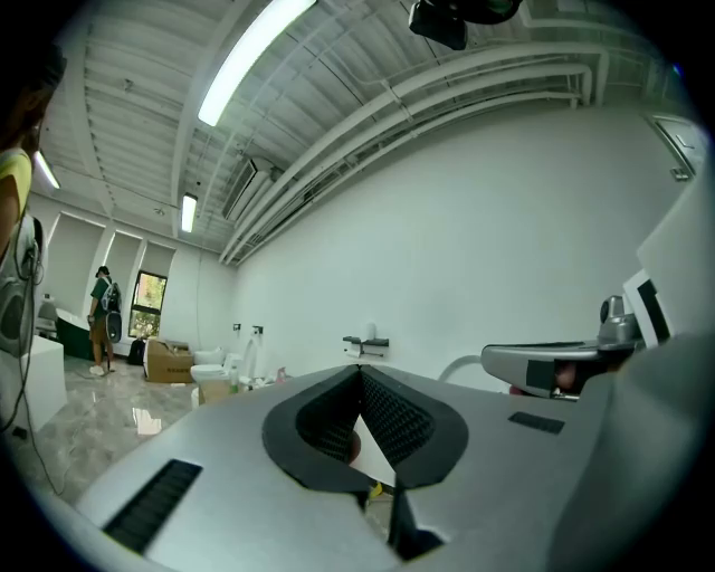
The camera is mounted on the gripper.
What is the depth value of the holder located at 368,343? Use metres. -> About 1.065 m.
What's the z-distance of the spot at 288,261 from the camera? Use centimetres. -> About 216.7 cm.
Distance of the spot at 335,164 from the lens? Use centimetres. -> About 156.3 cm.
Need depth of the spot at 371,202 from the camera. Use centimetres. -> About 145.2 cm.
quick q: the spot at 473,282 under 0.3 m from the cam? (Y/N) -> N.
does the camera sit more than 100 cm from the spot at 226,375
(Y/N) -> Y.
